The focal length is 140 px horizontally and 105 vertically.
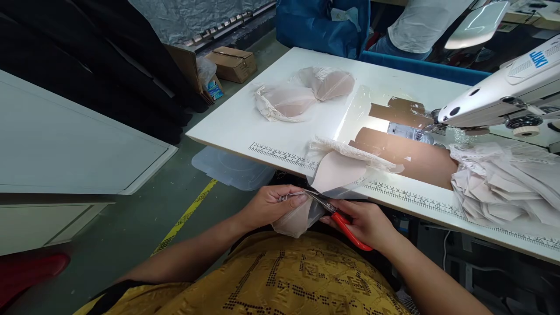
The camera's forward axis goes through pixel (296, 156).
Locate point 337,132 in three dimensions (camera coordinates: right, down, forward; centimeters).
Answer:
(9.0, -7.0, 30.2)

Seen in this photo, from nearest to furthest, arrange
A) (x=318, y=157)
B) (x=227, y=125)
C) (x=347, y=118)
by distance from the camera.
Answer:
(x=318, y=157) → (x=227, y=125) → (x=347, y=118)

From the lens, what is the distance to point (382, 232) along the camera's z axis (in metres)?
0.196

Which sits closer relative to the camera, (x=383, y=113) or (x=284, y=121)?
(x=284, y=121)

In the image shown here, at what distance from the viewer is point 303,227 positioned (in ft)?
0.722

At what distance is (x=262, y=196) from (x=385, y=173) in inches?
8.87

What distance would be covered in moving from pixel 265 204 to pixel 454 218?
31.0 cm

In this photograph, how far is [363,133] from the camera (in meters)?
0.303

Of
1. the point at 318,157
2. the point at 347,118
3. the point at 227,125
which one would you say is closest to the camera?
the point at 318,157

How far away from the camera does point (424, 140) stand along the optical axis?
0.991 feet

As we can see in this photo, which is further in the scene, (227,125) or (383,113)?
(383,113)

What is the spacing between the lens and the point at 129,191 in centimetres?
95.9

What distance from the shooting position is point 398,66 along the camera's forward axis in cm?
48.4

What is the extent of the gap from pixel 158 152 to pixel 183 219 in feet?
2.112

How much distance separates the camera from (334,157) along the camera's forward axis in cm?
25.3

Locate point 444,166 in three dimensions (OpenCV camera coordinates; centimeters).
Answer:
(29.4, 2.6, 27.5)

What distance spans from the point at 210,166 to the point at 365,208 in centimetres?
75.6

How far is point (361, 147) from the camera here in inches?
11.20

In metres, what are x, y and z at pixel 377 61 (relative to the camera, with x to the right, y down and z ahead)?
(0.293, -0.454, 0.498)

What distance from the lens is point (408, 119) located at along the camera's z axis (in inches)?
13.00

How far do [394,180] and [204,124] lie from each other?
40.4 centimetres

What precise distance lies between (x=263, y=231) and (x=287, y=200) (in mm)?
188

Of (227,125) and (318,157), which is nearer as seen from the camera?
(318,157)
